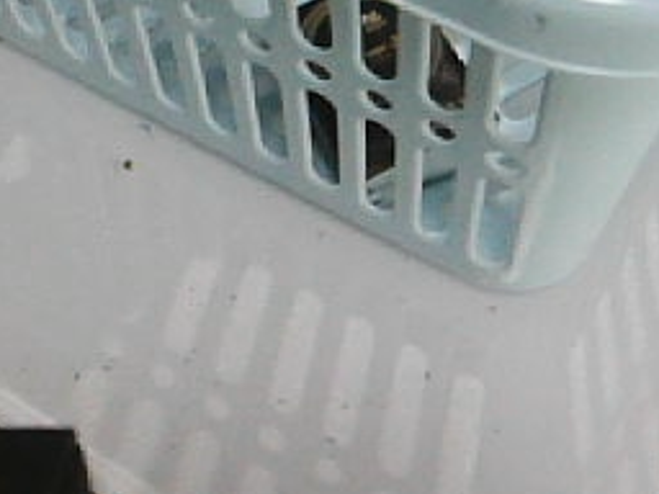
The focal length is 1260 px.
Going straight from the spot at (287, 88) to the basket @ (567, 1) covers 0.139 meters.
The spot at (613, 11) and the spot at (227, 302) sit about 0.205 meters from each other.
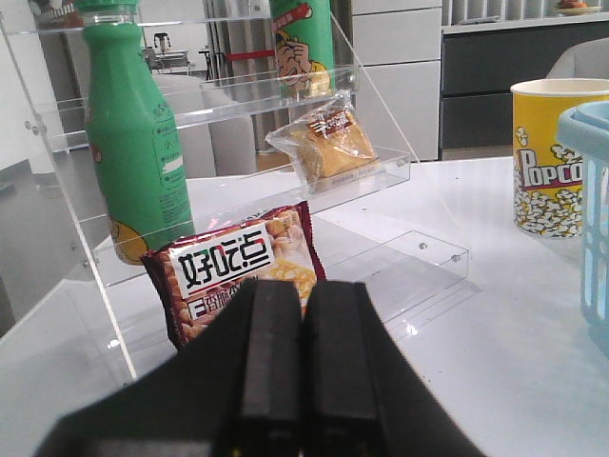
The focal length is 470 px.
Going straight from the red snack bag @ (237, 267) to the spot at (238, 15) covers 0.323 meters.
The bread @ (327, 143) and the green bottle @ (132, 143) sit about 0.194 meters from each other.
